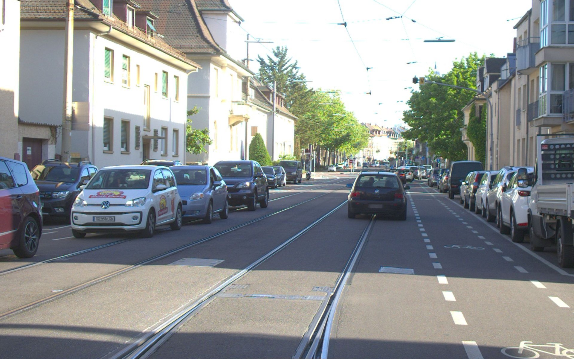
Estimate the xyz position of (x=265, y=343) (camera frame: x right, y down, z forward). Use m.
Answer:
(-0.17, 1.43, 8.79)

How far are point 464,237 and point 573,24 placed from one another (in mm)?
19474

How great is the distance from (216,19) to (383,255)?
177 ft

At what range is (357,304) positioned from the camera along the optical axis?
37.3 feet

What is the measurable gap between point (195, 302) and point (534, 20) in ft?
146

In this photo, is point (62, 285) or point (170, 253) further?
point (170, 253)

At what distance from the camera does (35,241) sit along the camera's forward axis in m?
15.8

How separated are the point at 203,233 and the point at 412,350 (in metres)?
13.4

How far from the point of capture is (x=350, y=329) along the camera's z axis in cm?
979

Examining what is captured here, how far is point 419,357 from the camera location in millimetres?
8418

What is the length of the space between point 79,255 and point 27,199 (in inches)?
60.7

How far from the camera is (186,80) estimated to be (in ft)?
184

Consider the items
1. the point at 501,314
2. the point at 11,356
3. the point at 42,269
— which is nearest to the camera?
the point at 11,356

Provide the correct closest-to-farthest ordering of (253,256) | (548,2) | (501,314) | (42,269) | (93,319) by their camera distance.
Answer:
1. (93,319)
2. (501,314)
3. (42,269)
4. (253,256)
5. (548,2)

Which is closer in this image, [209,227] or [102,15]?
[209,227]

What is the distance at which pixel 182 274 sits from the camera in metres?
14.0

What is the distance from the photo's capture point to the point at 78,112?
1433 inches

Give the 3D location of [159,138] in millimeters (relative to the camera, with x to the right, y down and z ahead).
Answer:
(-6090, -1811, 49740)

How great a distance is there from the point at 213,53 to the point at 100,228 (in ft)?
149

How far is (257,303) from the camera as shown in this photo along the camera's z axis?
11.3 metres

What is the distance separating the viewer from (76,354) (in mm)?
8120

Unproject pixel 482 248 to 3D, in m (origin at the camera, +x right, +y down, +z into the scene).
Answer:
(3.94, 1.43, 20.41)

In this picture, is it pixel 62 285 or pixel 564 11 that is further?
pixel 564 11
